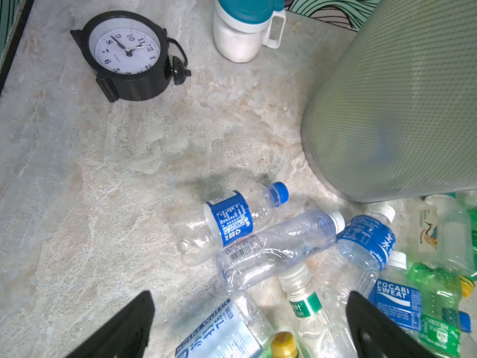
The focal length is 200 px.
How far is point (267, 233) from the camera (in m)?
0.256
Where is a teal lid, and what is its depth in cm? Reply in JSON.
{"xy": [251, 11], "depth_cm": 27.7}
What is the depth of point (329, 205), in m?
0.335
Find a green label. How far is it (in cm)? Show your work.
Position in the image: (306, 307)
Opposite edges: (293, 311), (319, 301)
Size in the image = √((319 - 293)² + (311 - 301)²) = 28 px
True size ≈ 3.4 cm
Depth = focal length × true size / size in the image = 200 × 3.4 / 28 = 24.3 cm
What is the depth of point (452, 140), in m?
0.171
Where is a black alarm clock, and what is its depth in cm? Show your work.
Position in the image: (121, 42)
Opposite edges: (96, 72), (166, 34)
Size in the image = √((166 - 96)² + (72 - 34)²) = 80 px
True size ≈ 10.6 cm
Depth = focal length × true size / size in the image = 200 × 10.6 / 80 = 26.5 cm
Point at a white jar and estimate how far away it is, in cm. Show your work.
Position in the image: (241, 38)
Opposite edges: (213, 29), (281, 38)
Size in the image = √((281 - 213)² + (38 - 29)²) = 69 px
True size ≈ 11.3 cm
Depth = focal length × true size / size in the image = 200 × 11.3 / 69 = 32.8 cm
